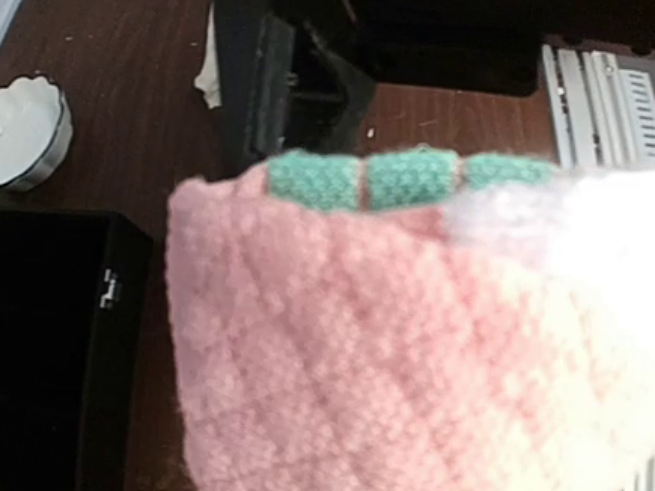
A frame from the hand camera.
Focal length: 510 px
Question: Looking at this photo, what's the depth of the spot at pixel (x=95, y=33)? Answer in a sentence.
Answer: In camera coordinates, the spot at pixel (x=95, y=33) has a depth of 55.8 cm.

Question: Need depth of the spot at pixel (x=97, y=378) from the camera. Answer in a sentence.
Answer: The spot at pixel (x=97, y=378) is at a depth of 36.5 cm.

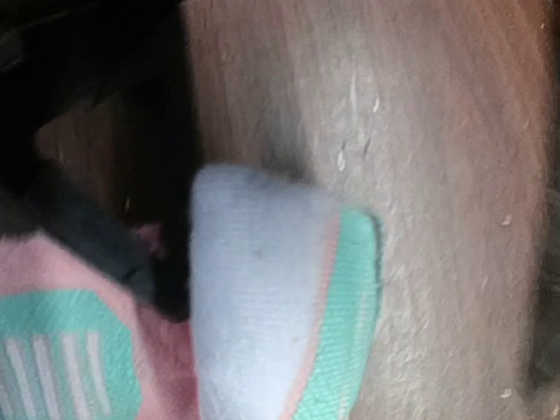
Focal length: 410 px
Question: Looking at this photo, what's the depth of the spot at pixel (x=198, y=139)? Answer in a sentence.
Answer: In camera coordinates, the spot at pixel (x=198, y=139) has a depth of 11.8 cm.

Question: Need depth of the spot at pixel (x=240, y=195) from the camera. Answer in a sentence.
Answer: The spot at pixel (x=240, y=195) is at a depth of 6.5 cm.

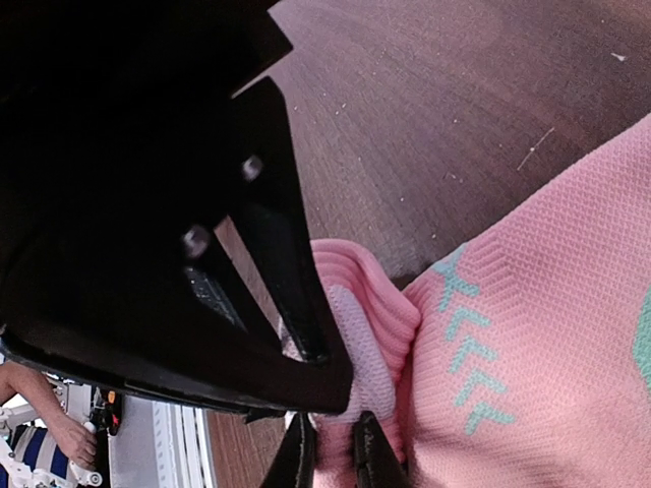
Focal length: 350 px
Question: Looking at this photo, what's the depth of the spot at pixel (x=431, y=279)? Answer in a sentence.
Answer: In camera coordinates, the spot at pixel (x=431, y=279) has a depth of 9.4 cm.

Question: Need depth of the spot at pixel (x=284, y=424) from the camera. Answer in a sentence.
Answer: The spot at pixel (x=284, y=424) is at a depth of 14.4 cm.

